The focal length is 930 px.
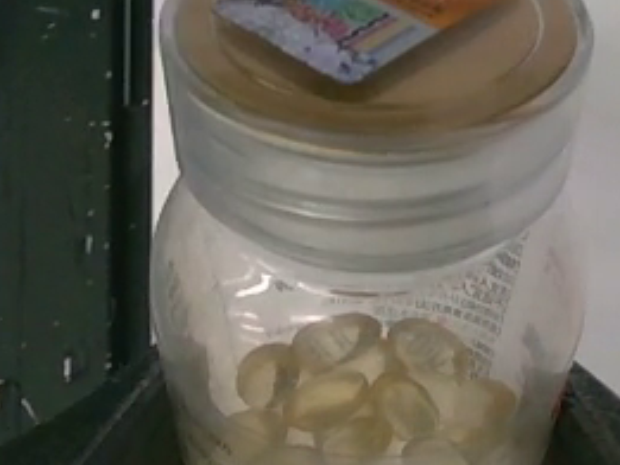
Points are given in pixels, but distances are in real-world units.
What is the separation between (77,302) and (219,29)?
343 mm

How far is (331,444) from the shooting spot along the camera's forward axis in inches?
3.90

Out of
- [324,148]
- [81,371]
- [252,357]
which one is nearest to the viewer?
[324,148]

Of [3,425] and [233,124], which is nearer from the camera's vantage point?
[233,124]

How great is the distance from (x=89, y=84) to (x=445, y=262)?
0.363m

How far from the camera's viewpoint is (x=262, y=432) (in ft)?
0.335

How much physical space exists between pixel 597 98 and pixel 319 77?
0.332m

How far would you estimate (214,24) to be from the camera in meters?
0.086

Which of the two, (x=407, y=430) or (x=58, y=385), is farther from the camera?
(x=58, y=385)

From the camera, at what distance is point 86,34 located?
0.430 metres

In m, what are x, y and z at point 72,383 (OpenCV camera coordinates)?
(-0.102, 0.065, 0.407)

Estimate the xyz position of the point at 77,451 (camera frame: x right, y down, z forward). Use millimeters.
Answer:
(-25, 23, 100)

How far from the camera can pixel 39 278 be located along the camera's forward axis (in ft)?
1.365

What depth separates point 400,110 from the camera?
7.6 cm

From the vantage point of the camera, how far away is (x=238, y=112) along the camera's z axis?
79 millimetres

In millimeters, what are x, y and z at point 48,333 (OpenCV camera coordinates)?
(-113, 44, 412)

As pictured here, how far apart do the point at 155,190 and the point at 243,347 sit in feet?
1.060

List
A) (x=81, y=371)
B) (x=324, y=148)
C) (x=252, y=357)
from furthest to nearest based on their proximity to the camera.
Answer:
(x=81, y=371)
(x=252, y=357)
(x=324, y=148)

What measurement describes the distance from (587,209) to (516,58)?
1.030 ft

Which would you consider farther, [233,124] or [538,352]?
[538,352]

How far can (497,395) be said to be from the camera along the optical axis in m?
0.099

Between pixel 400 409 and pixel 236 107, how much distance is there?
1.45 inches

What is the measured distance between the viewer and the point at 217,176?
0.280 ft
